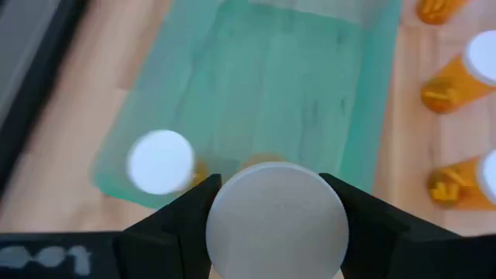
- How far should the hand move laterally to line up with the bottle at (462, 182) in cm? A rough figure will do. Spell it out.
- right fifteen centimetres
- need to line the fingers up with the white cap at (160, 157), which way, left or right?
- left
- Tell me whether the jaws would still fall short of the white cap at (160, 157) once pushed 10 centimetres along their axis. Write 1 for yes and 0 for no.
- 0
